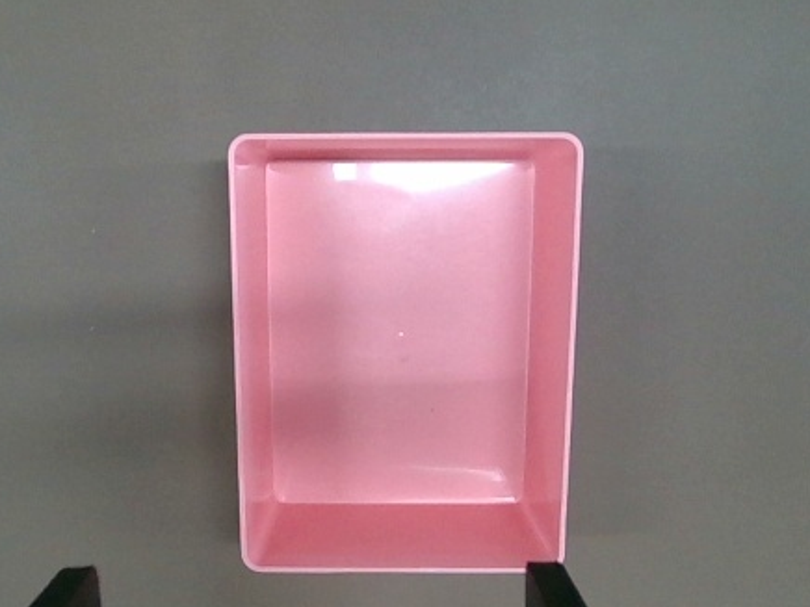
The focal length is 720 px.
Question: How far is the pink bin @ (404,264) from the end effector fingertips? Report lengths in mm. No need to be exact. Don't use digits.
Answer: four hundred forty-six millimetres

